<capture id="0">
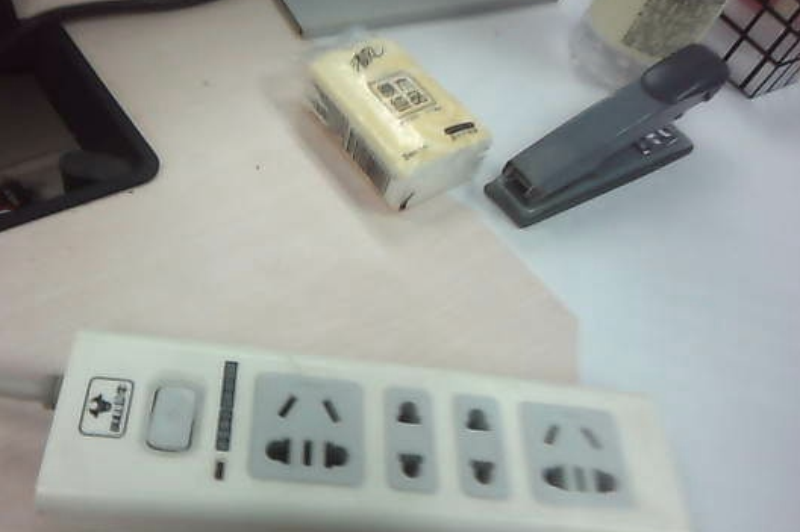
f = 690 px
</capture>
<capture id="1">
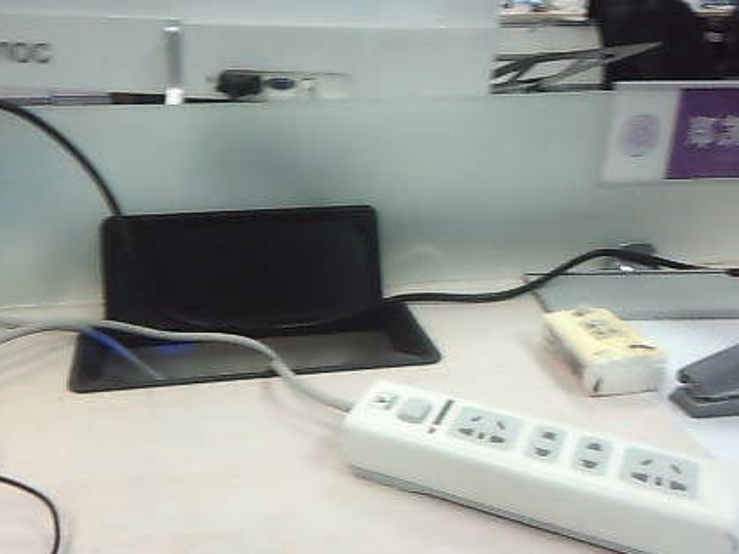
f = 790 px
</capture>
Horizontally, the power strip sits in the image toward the right.
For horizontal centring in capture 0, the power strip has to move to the right.
